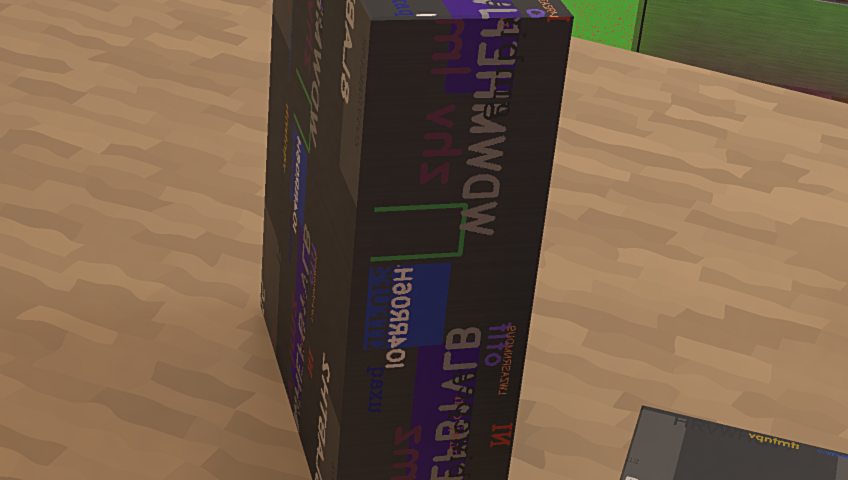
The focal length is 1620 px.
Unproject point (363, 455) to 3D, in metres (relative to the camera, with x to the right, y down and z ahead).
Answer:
(-0.021, 0.074, 0.557)

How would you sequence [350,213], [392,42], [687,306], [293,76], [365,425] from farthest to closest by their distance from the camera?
[687,306] > [293,76] > [365,425] > [350,213] > [392,42]

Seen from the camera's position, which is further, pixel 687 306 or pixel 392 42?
pixel 687 306

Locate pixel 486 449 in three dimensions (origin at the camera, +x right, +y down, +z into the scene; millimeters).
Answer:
(22, 74, 570)

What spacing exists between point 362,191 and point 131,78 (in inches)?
16.44

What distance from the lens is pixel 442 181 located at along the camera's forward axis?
508 mm

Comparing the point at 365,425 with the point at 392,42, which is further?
the point at 365,425

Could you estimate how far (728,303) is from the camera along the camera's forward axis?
29.13 inches

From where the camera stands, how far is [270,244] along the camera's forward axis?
0.67 m

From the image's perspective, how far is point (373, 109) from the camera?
0.49m

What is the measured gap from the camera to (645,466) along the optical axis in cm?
51.3

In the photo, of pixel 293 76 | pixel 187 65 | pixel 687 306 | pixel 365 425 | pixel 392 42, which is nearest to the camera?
pixel 392 42

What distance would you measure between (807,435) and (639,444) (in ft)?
0.53

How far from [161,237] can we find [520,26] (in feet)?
1.01

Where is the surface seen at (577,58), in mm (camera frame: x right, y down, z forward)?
(91, -108, 965)

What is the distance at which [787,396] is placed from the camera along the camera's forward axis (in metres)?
0.68

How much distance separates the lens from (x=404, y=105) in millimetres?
491

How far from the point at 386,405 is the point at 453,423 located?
0.03 metres

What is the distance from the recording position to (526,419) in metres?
0.65

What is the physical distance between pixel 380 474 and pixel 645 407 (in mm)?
96

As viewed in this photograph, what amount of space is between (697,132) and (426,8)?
0.43m

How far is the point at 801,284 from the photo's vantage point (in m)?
0.76

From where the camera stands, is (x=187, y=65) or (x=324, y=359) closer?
(x=324, y=359)
